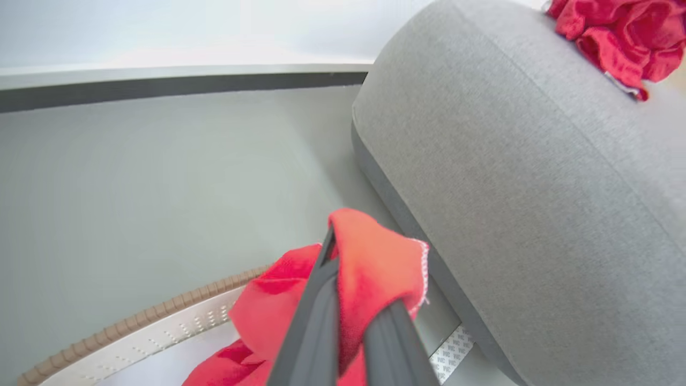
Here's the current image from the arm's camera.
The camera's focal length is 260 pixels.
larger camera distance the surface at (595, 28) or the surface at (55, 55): The surface at (55, 55).
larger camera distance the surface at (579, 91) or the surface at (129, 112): The surface at (129, 112).
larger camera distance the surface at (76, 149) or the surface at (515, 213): The surface at (76, 149).
